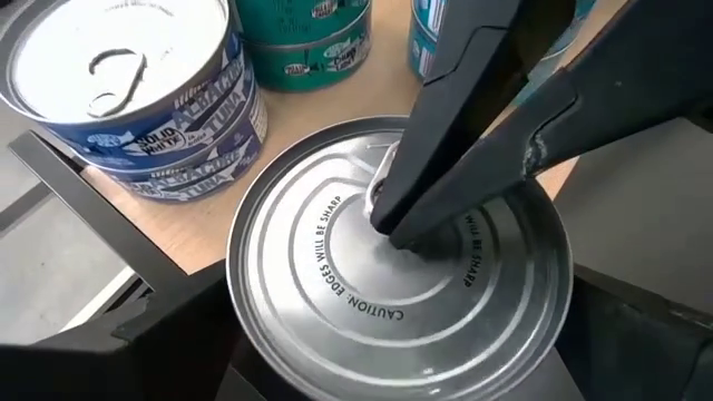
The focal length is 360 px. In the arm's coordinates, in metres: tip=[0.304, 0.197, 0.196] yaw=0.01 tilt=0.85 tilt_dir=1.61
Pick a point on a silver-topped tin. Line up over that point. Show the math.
Silver-topped tin: at (333, 291)
Spot straight below the gripper: (393, 267)
Gap right in the picture ~ -0.016 m
Gap up in the picture ~ -0.012 m
Picture right, in the arm's axes = (cos(yaw), sin(yaw)) = (cos(0.01), sin(0.01)) = (1.000, 0.010)
Picture up, in the arm's axes = (-sin(yaw), cos(yaw)) = (-0.010, 1.000)
Move = gap right * picture right + gap up * picture up = -0.016 * (1.000, 0.010) + (-0.012) * (-0.010, 1.000) = (-0.016, -0.012) m
Goal = tip + move = (0.304, 0.197) + (-0.016, -0.012) = (0.288, 0.185) m
Length of the move = sqrt((-0.016)**2 + (-0.012)**2) = 0.02000 m
Lined up already (within 0.02 m)? 0.02000 >= 0.02, so no
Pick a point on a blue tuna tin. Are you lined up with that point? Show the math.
Blue tuna tin: at (133, 100)
Spot straight below the gripper: (393, 267)
Gap right in the picture ~ -0.089 m
Gap up in the picture ~ 0.057 m
Picture right, in the arm's axes = (cos(yaw), sin(yaw)) = (cos(0.01), sin(0.01)) = (1.000, 0.010)
Picture up, in the arm's axes = (-sin(yaw), cos(yaw)) = (-0.010, 1.000)
Move = gap right * picture right + gap up * picture up = -0.089 * (1.000, 0.010) + 0.057 * (-0.010, 1.000) = (-0.090, 0.056) m
Goal = tip + move = (0.304, 0.197) + (-0.090, 0.056) = (0.214, 0.253) m
Length of the move = sqrt((-0.090)**2 + 0.056**2) = 0.106 m
Lined up (within 0.02 m)? 0.106 >= 0.02, so no
